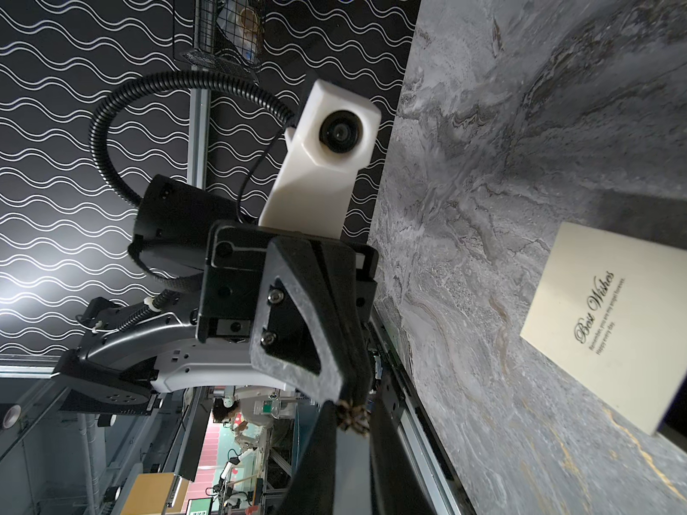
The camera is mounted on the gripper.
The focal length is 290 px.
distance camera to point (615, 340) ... 14.1 cm.
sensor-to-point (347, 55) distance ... 60.9 cm.
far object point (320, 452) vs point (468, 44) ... Point (468, 44).
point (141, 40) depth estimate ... 53.4 cm.
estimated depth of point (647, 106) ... 16.6 cm.
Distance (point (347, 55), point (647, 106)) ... 57.3 cm.
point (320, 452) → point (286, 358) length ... 7.2 cm.
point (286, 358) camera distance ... 14.0 cm.
